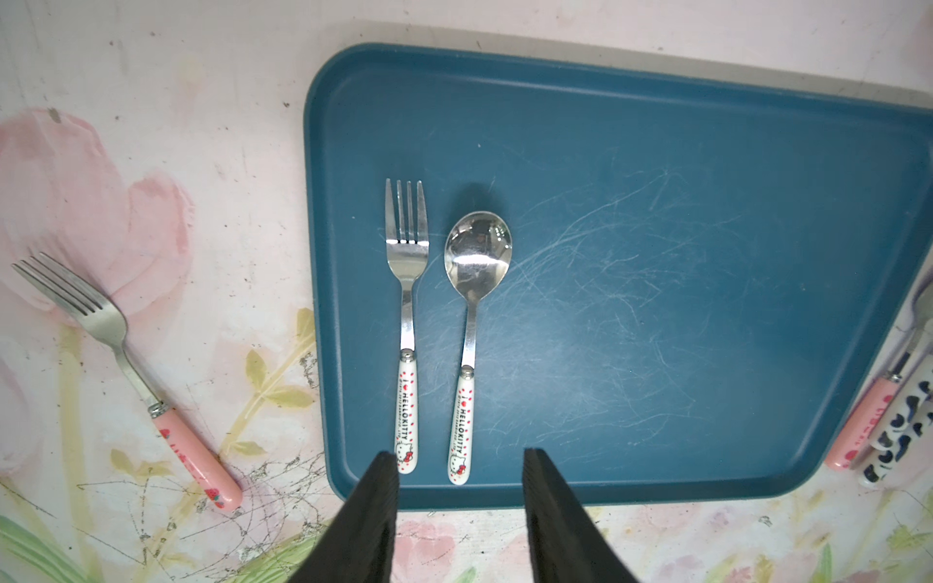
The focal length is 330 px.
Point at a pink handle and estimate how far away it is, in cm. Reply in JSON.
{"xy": [199, 460], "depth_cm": 21.1}
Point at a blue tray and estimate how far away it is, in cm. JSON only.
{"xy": [717, 217], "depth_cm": 19.4}
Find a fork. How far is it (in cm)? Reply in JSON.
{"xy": [76, 296], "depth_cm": 18.0}
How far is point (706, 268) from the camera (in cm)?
20.4
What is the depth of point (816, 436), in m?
0.256
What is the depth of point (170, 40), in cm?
15.1
